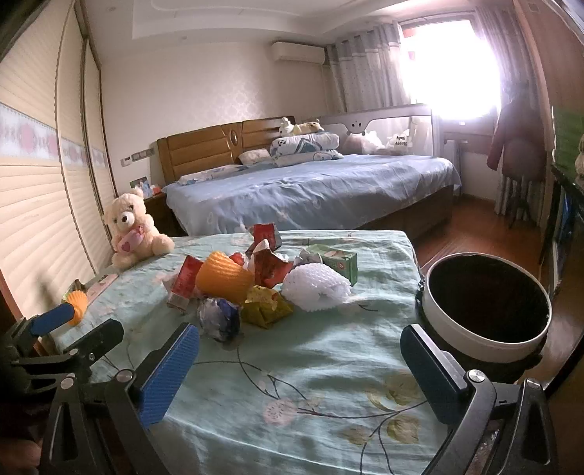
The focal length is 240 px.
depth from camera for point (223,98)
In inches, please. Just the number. 96.3
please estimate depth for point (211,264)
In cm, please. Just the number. 31.7
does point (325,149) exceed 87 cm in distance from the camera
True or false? True.
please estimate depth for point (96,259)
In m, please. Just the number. 1.024
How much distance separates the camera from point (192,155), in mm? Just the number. 2328
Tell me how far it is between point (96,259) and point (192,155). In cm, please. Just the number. 164.2
